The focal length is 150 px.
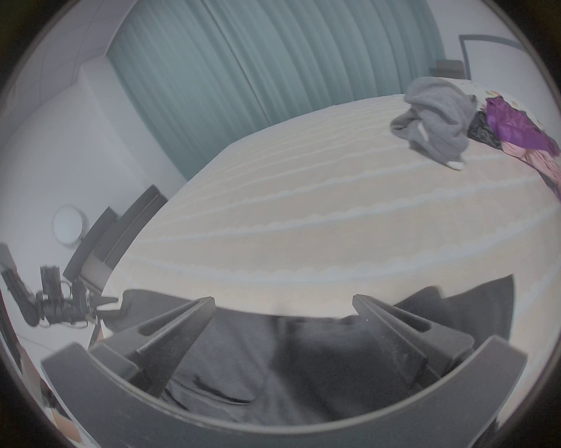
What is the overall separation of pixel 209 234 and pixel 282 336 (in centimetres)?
23.3

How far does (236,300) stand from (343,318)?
115 mm

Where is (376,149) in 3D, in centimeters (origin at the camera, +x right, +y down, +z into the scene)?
(18.9, -14.6, 24.8)

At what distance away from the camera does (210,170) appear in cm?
73.6

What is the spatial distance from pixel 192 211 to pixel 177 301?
0.30m

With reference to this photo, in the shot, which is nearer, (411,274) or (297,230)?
(411,274)

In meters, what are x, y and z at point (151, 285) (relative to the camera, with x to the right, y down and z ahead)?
(-0.286, 0.136, 0.258)

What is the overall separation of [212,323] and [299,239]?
0.14 meters

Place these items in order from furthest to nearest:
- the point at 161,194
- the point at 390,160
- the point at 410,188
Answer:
the point at 161,194, the point at 390,160, the point at 410,188

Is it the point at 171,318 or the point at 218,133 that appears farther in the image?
the point at 218,133

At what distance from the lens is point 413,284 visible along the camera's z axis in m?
0.10

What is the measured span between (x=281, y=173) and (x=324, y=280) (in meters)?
0.26

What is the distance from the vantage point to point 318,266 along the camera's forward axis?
150mm

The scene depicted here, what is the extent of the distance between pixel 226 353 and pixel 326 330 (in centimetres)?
9.8

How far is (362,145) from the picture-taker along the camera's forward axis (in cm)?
27.9

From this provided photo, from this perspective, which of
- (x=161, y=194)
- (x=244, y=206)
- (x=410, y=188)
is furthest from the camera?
(x=161, y=194)

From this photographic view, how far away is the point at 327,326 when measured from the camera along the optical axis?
0.10 meters

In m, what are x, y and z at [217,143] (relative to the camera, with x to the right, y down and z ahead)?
(-0.719, -0.926, 1.542)

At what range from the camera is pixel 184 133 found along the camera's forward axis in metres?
1.52

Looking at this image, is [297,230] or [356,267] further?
[297,230]

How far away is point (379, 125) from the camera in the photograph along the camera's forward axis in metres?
0.32

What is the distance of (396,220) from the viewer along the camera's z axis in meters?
0.14

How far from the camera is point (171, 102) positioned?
1.21 meters
